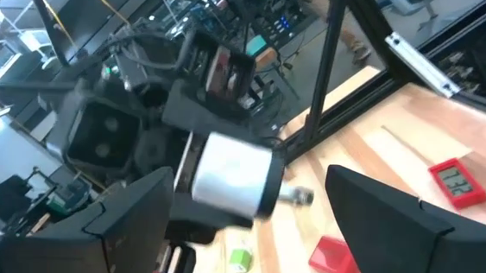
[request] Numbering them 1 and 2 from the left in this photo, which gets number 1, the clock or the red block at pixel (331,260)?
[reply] The red block
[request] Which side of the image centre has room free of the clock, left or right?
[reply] Left
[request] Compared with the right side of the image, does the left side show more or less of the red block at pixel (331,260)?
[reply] Less
